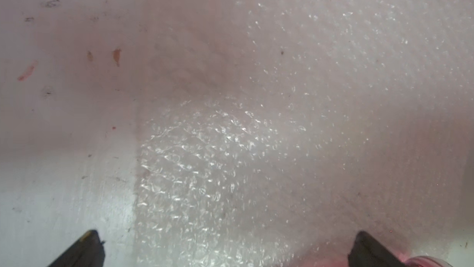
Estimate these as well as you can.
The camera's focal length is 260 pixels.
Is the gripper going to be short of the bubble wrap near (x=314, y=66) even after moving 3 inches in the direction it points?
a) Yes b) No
a

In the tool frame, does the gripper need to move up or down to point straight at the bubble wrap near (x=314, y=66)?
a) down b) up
b

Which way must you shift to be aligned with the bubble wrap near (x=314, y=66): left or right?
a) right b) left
a

